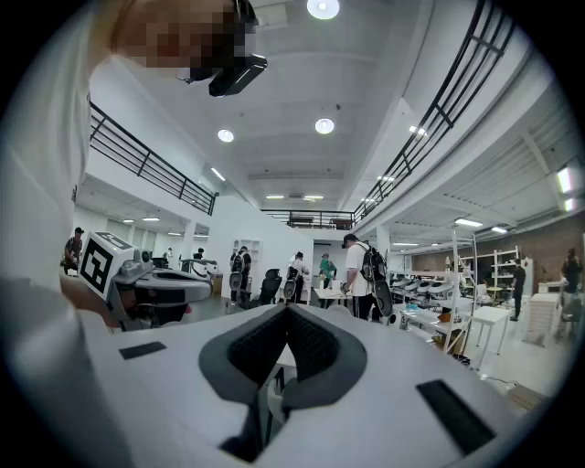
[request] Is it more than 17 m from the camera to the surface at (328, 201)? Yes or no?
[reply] No.
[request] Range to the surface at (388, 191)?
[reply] Close to 3.34 m.
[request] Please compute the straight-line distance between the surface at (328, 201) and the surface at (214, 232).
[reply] About 6.80 m, straight-line.
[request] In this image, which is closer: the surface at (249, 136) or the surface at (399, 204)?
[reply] The closer one is the surface at (399, 204).
